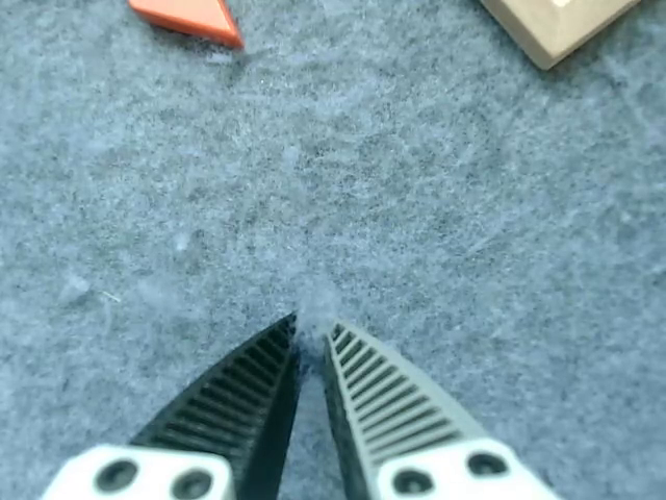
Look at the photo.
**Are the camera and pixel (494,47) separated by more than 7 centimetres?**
yes

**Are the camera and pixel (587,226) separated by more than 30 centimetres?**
no

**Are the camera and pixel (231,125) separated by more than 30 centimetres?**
no

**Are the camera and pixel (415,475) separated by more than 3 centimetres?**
yes

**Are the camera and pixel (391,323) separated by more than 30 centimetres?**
no

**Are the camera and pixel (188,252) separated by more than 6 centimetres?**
yes

